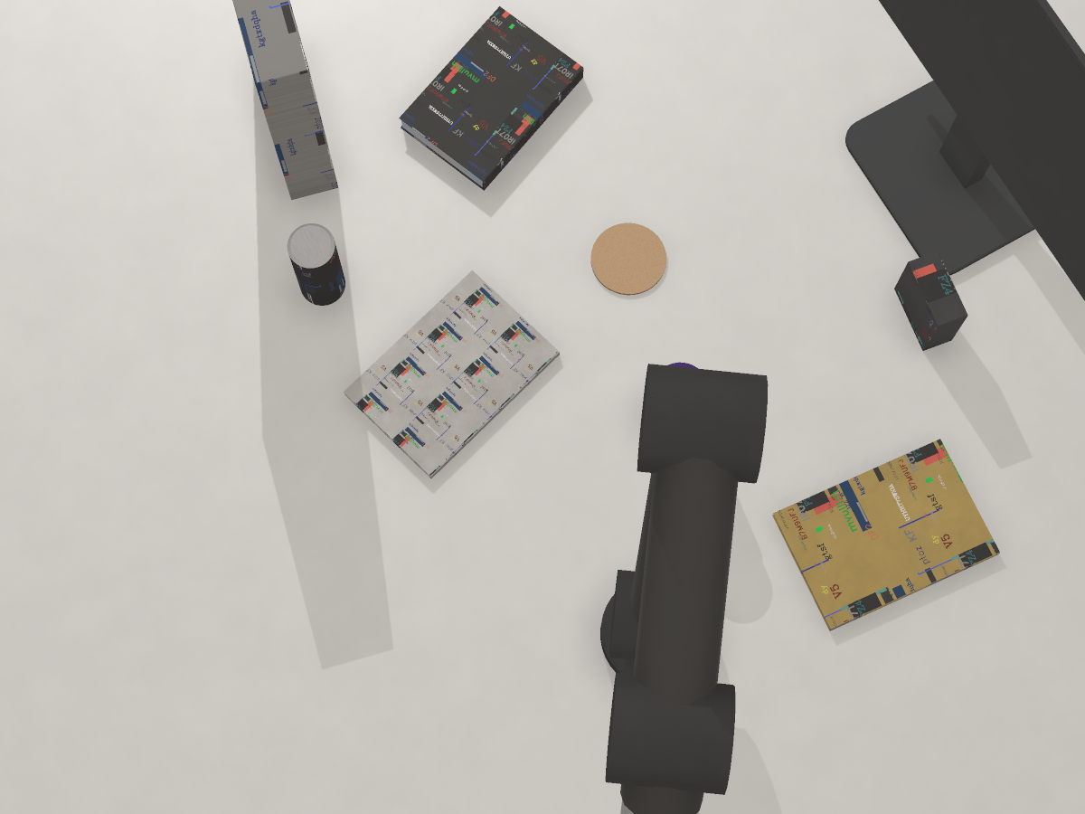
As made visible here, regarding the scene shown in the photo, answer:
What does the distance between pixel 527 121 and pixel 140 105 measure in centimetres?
46.9

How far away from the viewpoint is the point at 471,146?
2316 millimetres

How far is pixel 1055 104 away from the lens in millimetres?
1980

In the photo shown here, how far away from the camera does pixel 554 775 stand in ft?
7.010

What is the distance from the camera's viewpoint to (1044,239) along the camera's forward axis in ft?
7.100

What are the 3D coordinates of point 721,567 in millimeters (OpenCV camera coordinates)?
(153, 137, 1669)

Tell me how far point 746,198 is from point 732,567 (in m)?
0.448

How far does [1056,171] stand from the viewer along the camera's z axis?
2053 mm

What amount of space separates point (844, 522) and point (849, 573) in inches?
2.33

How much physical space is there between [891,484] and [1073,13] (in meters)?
0.649

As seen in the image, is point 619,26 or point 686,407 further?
point 619,26

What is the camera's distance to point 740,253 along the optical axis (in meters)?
2.308

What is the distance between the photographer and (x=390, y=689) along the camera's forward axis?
85.13 inches

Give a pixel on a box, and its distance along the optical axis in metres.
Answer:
(287,94), 2.066 metres

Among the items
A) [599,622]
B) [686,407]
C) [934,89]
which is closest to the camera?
[686,407]

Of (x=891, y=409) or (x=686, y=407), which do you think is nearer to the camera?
(x=686, y=407)

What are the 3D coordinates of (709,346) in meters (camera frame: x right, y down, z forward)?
(0.194, -0.070, 2.276)

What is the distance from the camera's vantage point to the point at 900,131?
92.22 inches
